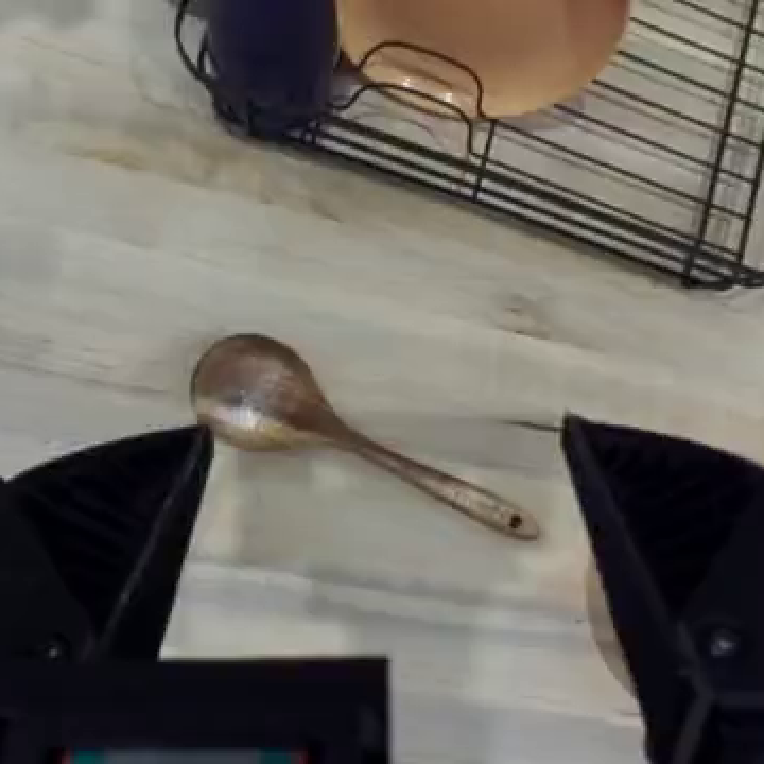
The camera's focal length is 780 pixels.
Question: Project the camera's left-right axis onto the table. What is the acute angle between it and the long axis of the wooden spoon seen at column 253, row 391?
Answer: 27°

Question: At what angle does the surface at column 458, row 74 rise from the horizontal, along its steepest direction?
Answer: 57°

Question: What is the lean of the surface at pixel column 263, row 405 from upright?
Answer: 88°

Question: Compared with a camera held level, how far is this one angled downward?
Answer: 78°

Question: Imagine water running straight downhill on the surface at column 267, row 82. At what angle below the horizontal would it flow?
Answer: 86°

